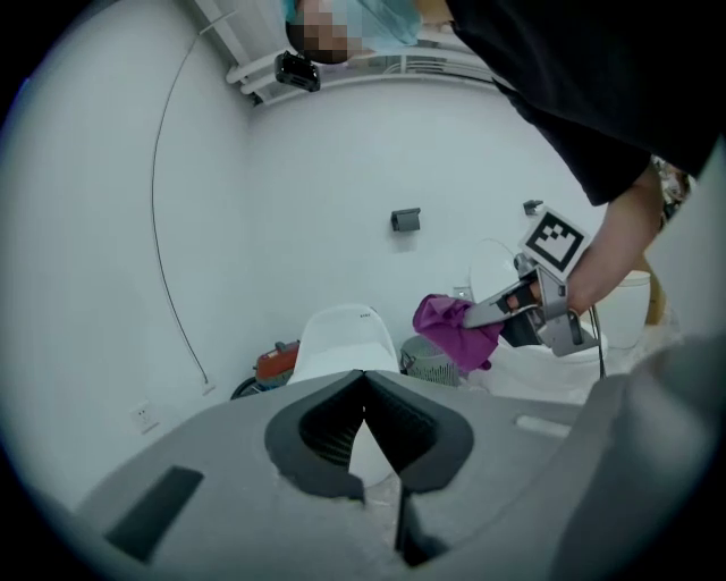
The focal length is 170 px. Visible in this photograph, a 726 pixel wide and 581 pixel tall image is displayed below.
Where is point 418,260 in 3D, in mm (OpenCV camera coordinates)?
(367, -181, 1083)

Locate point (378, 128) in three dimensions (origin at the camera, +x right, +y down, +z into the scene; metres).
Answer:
(0.125, -1.231, 1.033)

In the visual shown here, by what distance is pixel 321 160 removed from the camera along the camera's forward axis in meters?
1.083

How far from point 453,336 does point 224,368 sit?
1.030m

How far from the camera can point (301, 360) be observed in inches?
25.69

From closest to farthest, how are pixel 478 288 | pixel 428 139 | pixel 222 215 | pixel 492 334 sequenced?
pixel 492 334 < pixel 478 288 < pixel 222 215 < pixel 428 139

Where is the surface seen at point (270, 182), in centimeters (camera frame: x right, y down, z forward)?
(-71.7, -83.2, 112.2)

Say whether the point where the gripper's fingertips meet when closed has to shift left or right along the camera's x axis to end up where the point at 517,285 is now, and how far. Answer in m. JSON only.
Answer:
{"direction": "right", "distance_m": 0.180}

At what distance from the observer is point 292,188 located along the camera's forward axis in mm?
1114

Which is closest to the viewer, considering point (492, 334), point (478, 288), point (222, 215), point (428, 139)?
point (492, 334)

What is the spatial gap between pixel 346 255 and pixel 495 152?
4.982 ft

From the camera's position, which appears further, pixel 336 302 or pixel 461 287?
pixel 336 302

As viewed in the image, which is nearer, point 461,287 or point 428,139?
point 461,287

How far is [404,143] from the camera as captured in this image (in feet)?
3.376

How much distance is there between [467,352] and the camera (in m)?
0.216

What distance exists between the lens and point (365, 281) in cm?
111.8

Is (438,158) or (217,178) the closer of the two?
(217,178)

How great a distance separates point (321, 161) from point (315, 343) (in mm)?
1243

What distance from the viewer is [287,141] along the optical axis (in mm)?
1089

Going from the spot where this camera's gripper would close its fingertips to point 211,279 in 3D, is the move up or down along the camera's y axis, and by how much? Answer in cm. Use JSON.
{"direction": "up", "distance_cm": 9.7}

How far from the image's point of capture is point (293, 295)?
1.162 m

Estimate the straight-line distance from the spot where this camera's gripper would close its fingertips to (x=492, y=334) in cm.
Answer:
19.8

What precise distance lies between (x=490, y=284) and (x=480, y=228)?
0.537 meters

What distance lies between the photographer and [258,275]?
3.843 ft

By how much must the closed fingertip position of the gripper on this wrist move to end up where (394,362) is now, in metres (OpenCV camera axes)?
(0.106, 0.211, 0.461)

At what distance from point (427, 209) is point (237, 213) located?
1.316 meters

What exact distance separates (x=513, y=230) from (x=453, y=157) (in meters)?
0.720
